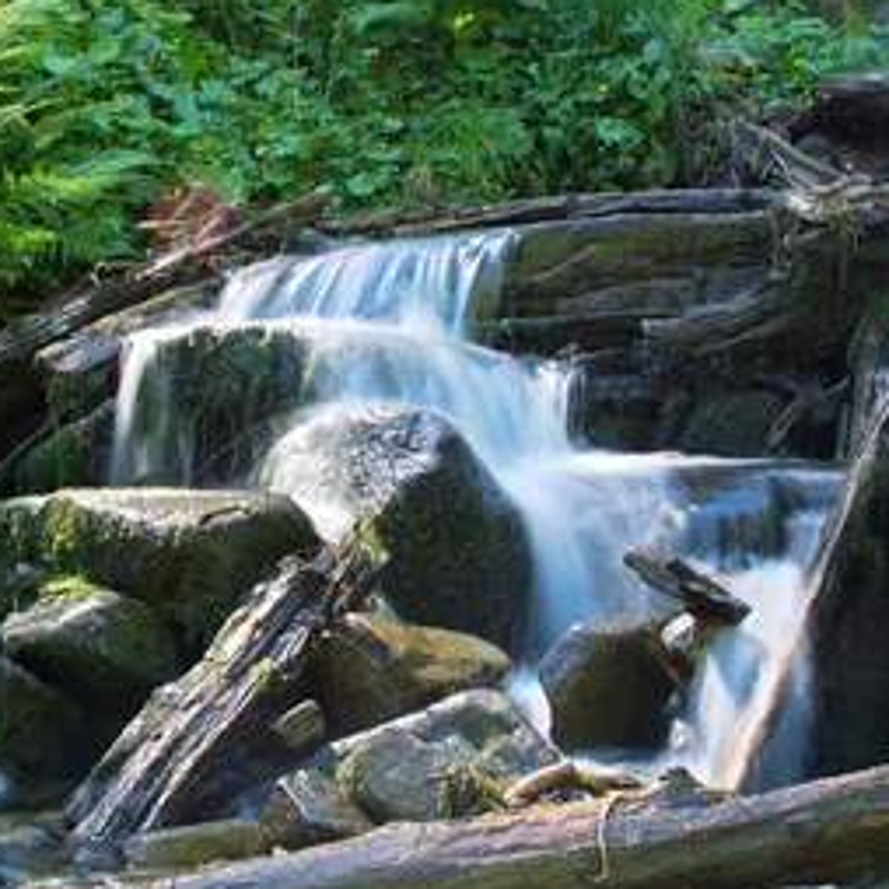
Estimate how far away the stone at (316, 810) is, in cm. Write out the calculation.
Endpoints: (261, 825), (371, 825)
Physical size ≈ 27.2 cm
Size in pixels = 371 - 261 = 110 px
Focal length ≈ 1810 px
Depth = focal length · physical size / size in pixels = 1810 · 27.2 / 110 = 447.6 cm
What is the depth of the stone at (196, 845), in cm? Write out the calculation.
Endpoints: (123, 857), (264, 834)
Physical size ≈ 35.4 cm
Size in pixels = √((264 - 123)² + (857 - 834)²) = 143 px
Depth = focal length · physical size / size in pixels = 1810 · 35.4 / 143 = 448.1 cm
